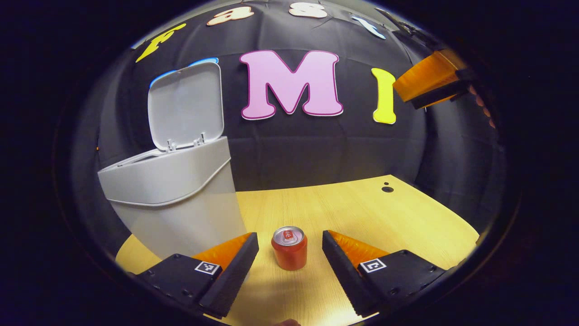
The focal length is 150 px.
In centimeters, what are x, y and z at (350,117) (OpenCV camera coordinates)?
(23.7, -22.3, 49.9)

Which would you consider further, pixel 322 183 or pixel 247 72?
pixel 322 183

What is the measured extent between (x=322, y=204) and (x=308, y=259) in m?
0.247

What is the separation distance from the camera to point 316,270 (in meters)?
0.243

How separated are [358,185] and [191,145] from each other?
644 mm

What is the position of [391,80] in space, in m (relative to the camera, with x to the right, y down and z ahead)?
(0.479, -0.467, 0.433)

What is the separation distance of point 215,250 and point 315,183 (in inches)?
21.99

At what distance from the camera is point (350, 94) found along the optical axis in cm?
45.8

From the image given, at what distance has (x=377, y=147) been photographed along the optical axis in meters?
0.576

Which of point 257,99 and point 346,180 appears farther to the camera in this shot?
point 346,180

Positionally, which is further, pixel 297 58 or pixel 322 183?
pixel 322 183

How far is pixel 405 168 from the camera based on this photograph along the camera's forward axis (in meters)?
0.666

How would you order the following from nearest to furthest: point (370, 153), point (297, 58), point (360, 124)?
point (297, 58)
point (360, 124)
point (370, 153)

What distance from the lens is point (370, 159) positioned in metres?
0.600

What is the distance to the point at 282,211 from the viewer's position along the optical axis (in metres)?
0.470

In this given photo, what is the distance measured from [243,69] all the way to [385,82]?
0.598m

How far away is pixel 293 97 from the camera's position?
1.457 feet

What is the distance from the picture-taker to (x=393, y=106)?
0.495 meters

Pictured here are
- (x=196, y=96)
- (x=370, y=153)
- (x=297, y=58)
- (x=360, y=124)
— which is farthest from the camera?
(x=370, y=153)

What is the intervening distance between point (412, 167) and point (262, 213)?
2.990ft

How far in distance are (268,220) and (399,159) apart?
0.737m

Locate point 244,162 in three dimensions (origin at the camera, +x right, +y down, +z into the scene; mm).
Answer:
(-178, -20, 539)

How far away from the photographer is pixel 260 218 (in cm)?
43.8
